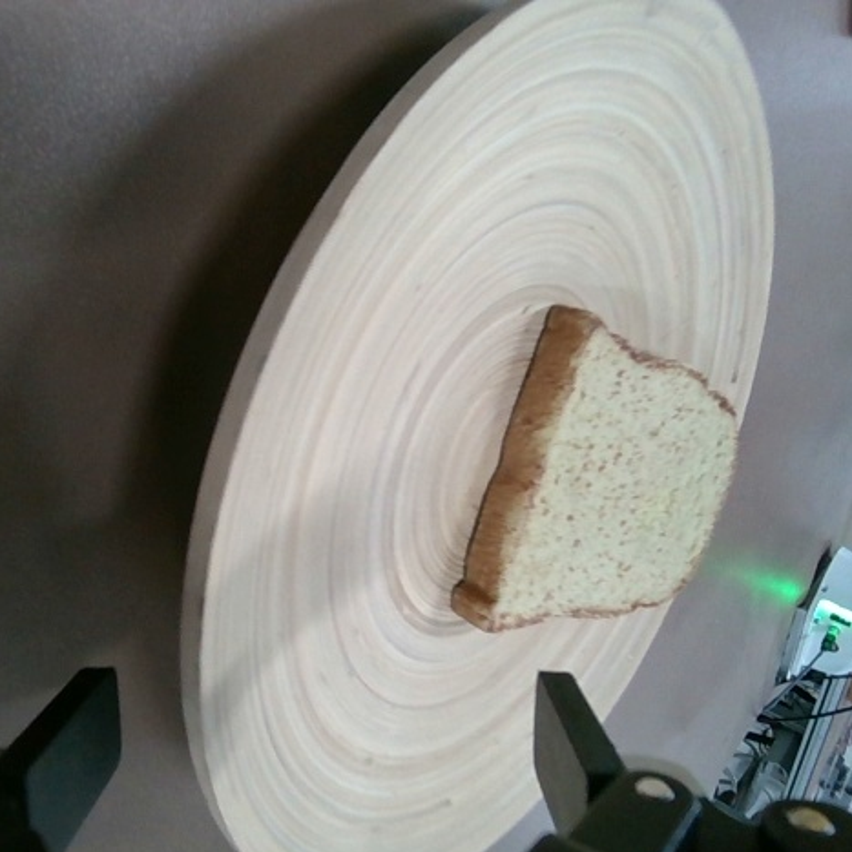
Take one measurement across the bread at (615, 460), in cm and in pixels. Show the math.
Real size ≈ 10.7 cm
Edges: (561, 615), (652, 359)
Size in the image = sqrt((652 - 561)^2 + (615 - 359)^2) = 272 px
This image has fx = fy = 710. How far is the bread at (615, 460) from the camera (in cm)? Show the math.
Depth = focal length * real size / size in the image = 710 * 10.7 / 272 = 27.9 cm
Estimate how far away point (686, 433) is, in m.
0.30
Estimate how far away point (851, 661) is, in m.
1.06
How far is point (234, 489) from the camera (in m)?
0.14
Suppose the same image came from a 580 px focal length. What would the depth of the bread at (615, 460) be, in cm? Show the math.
Depth = focal length * real size / size in the image = 580 * 10.7 / 272 = 22.8 cm
